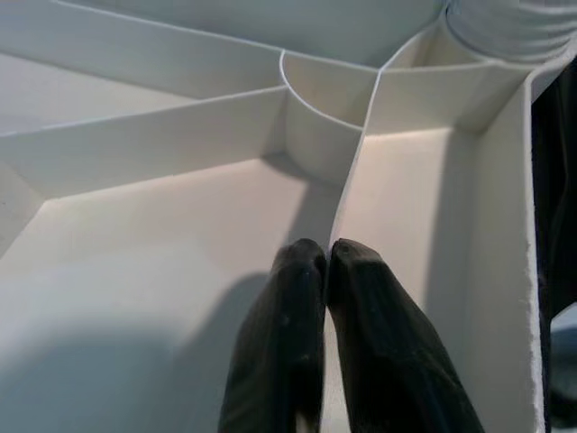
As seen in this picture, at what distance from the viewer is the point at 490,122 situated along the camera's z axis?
0.528 feet

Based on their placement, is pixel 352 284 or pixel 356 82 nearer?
pixel 352 284

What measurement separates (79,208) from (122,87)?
74mm

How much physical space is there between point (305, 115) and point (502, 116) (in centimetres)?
8.3

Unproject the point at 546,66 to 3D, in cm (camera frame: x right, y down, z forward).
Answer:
(9.6, -5.6, 13.5)

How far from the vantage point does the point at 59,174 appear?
15.3 cm

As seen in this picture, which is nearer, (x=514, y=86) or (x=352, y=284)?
(x=352, y=284)

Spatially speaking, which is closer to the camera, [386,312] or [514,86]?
[386,312]

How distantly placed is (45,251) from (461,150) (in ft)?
0.60

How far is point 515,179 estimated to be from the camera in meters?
0.12

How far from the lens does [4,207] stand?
0.479 ft

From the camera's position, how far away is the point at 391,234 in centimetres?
14.3

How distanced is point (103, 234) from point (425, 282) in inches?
5.15

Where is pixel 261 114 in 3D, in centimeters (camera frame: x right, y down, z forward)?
(-1.2, -4.1, 14.7)

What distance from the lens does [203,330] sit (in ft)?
0.40

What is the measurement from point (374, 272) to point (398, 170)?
9.4 cm

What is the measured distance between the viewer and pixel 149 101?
0.617ft

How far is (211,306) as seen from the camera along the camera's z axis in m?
0.13

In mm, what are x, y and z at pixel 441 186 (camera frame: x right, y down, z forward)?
(64, -13, 153)

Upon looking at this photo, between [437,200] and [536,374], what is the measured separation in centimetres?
8.1

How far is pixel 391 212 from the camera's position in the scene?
0.15m
